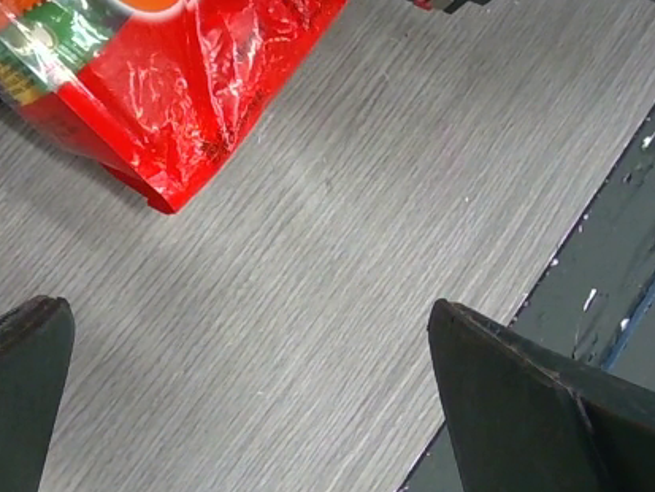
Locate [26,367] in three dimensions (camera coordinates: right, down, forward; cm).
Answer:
(-5.8, 2.3, 11.4)

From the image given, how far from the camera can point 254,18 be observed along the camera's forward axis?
0.664 feet

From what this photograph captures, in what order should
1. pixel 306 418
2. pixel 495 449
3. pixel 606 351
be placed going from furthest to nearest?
pixel 606 351, pixel 306 418, pixel 495 449

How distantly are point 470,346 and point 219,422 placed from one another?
15.7 centimetres

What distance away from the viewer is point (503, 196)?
315 millimetres

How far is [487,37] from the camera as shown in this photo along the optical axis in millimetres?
310

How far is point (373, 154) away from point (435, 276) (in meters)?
0.064

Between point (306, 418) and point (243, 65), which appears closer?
point (243, 65)

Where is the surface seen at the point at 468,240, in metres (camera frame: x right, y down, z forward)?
(0.067, -0.003, 0.306)

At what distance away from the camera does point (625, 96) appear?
1.139 feet

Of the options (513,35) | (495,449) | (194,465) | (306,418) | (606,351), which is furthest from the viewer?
(606,351)

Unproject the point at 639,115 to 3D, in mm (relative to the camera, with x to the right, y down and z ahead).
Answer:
(168, -71, 351)

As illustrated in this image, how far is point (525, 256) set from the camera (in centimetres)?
32.0

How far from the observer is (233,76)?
0.656ft

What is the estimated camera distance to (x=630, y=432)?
0.076 metres

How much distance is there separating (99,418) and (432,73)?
0.212m

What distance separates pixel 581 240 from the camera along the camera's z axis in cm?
33.4

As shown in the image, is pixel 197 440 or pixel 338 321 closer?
pixel 197 440

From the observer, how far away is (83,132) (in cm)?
17.9

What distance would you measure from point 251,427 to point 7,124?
0.510ft

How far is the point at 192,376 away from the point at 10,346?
149 mm

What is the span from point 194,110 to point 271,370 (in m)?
0.122
